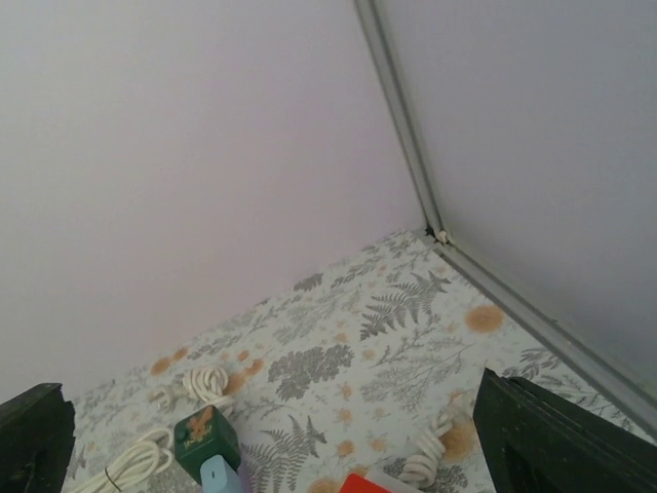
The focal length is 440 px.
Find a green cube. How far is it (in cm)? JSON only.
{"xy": [206, 439], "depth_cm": 47.6}
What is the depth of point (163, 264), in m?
0.730
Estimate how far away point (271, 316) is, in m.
0.754
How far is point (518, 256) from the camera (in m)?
0.561
